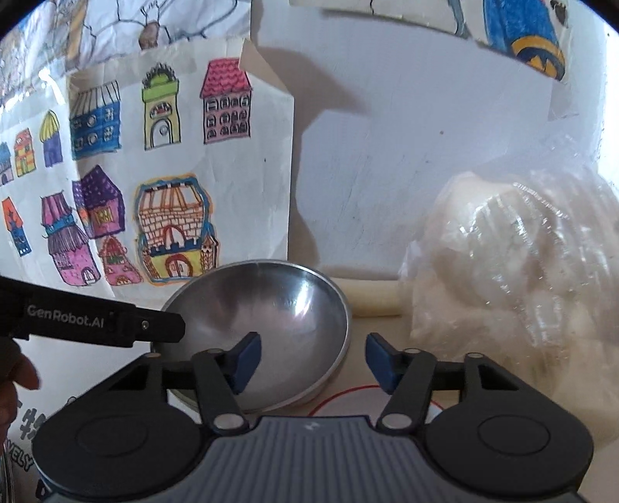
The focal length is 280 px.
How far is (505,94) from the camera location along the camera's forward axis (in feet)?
0.543

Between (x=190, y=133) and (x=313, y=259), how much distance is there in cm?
14.6

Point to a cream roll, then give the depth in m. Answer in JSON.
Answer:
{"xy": [371, 297], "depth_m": 0.234}

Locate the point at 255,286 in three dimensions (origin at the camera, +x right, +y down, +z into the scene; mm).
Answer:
(-38, 12, 190)

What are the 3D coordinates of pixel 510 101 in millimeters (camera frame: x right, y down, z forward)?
(167, -142, 169)

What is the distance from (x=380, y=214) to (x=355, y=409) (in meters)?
0.151

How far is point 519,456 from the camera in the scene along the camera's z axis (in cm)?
3.6

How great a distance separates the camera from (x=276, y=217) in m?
0.224

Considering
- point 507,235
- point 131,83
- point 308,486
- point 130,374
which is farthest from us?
point 131,83

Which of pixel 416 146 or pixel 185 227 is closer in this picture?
pixel 416 146

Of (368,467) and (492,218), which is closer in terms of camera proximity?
(368,467)

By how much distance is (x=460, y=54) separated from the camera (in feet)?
0.495

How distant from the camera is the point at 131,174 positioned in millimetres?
195

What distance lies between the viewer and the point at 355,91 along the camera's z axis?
0.567 ft

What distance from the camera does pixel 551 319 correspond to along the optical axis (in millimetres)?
117

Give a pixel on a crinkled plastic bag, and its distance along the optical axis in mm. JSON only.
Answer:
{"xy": [515, 262], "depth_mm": 120}

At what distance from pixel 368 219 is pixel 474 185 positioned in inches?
4.19

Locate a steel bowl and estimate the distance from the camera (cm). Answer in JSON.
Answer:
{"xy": [263, 313], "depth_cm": 18.8}

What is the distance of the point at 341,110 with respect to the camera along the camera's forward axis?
7.11 inches

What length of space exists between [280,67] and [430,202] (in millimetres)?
159
